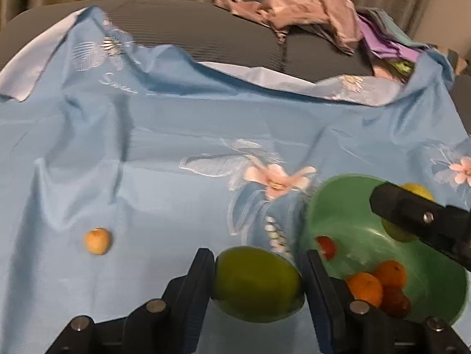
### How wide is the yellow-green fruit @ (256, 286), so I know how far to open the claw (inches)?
Best guess: 1.4 in.

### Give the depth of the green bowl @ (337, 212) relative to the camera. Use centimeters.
It's about 31.4 cm away.

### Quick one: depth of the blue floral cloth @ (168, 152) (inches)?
Somewhere near 13.6 in.

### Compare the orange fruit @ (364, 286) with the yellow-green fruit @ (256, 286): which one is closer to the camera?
The nearer one is the yellow-green fruit.

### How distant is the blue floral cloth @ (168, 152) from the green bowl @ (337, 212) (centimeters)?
My estimate is 23.8 cm.

